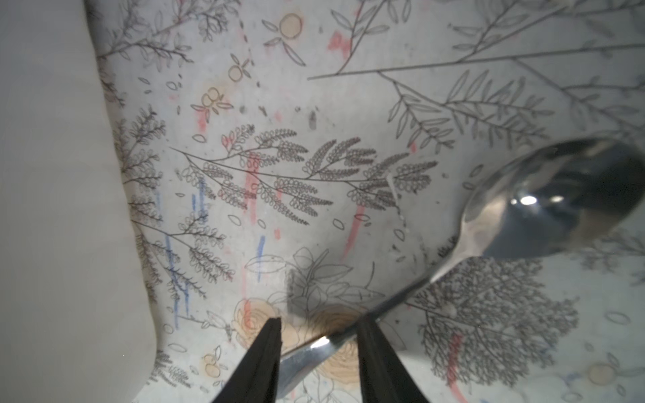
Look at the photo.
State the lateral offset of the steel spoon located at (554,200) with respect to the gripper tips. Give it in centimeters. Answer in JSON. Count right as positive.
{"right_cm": 7.2}
